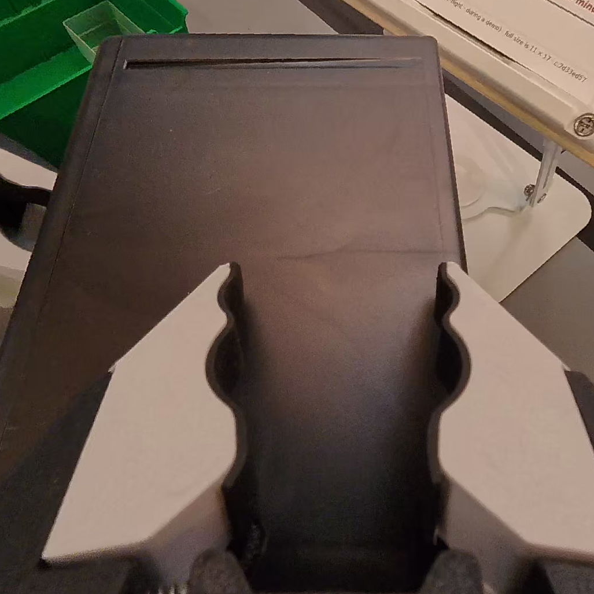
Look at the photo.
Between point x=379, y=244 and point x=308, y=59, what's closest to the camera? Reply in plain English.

The closer one is point x=379, y=244.

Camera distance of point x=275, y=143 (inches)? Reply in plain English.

7.7 inches from the camera.

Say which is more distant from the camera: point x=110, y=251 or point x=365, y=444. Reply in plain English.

Point x=110, y=251, by depth.

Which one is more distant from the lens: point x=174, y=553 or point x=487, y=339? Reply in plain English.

It would be point x=487, y=339.

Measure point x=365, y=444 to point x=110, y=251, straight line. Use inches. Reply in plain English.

I'd say 4.5 inches.

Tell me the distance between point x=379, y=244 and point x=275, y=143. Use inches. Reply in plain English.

That's roughly 2.6 inches.

